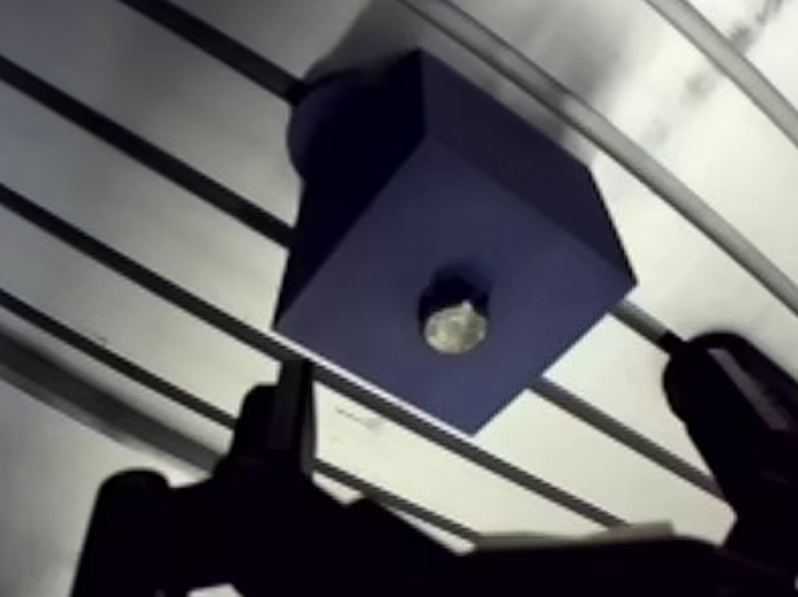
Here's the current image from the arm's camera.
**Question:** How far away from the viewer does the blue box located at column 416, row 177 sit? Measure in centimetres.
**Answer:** roughly 19.3 cm

